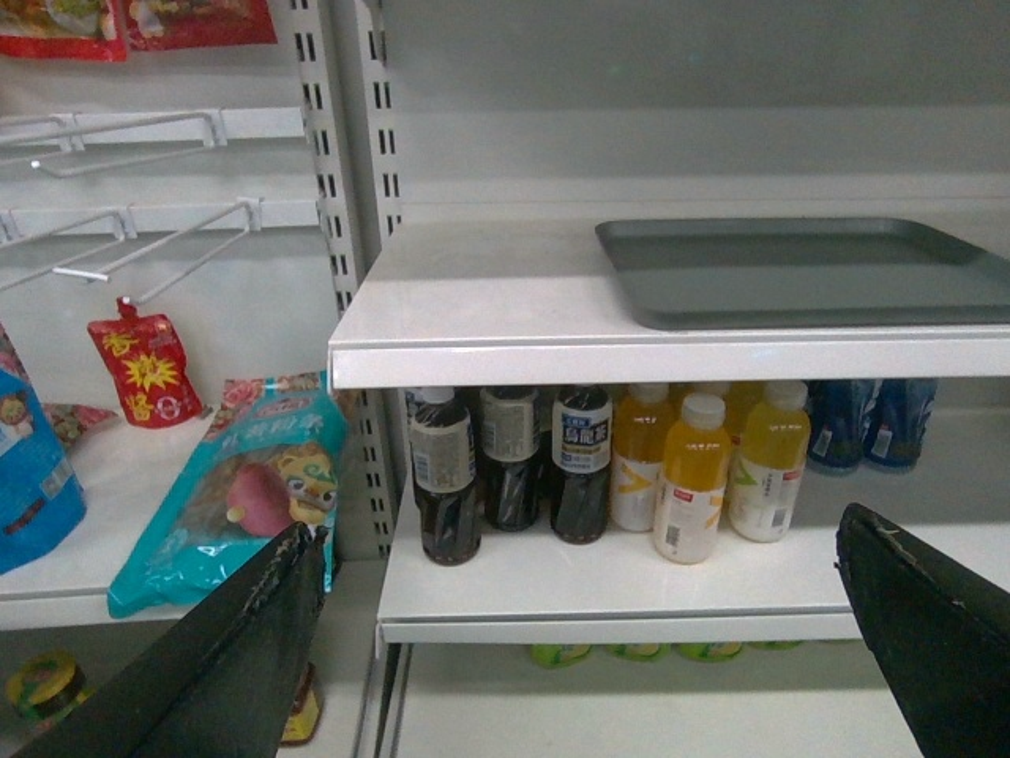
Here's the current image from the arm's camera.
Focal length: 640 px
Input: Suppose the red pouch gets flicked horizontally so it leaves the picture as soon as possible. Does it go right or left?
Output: left
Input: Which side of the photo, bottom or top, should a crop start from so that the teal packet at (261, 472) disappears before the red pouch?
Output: bottom
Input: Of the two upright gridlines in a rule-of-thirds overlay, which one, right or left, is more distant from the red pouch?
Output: right
